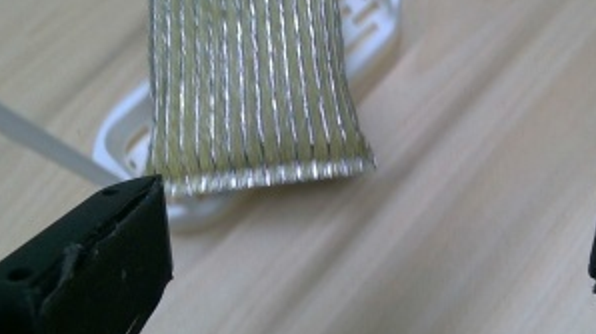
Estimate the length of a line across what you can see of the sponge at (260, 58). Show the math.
Actual span ≈ 8.4 cm
Endpoints: (150, 72), (342, 48)
Span in pixels = sqrt((342 - 150)^2 + (72 - 48)^2) = 193 px
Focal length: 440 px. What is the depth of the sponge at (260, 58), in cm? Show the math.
Distance = focal length * actual span / span in pixels = 440 * 8.4 / 193 = 19.2 cm
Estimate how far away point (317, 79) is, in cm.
18.0
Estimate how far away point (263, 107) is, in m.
0.18
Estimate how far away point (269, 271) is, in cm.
18.6
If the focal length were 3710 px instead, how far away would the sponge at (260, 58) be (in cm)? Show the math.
Distance = focal length * actual span / span in pixels = 3710 * 8.4 / 193 = 161.5 cm
